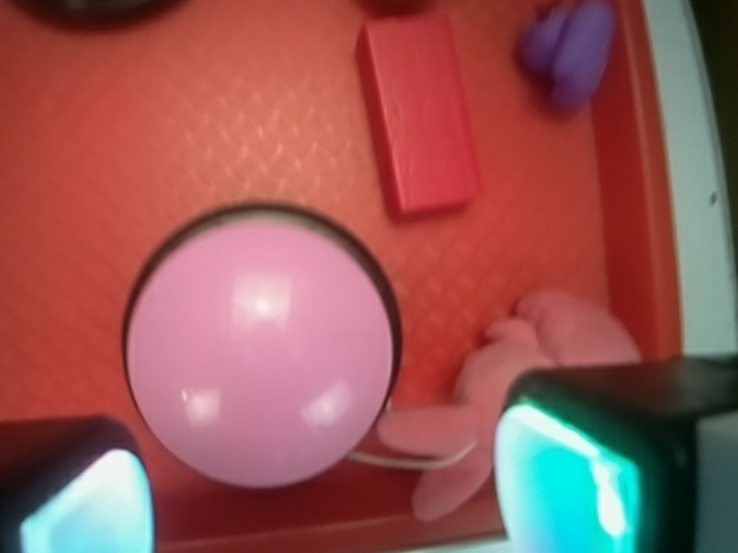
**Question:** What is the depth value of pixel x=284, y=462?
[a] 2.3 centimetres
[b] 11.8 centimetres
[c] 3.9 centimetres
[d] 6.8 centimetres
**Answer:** b

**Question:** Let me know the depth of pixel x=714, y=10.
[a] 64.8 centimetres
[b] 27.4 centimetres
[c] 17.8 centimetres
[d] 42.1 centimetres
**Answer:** c

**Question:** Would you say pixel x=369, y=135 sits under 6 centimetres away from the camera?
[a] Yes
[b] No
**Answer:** b

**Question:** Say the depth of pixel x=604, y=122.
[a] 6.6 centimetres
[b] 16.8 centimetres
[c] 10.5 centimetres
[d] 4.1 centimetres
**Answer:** b

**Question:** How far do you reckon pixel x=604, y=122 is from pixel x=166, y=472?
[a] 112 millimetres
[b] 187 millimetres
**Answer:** b

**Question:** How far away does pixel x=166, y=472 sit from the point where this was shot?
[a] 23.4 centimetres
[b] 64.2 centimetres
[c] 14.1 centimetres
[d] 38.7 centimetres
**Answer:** c

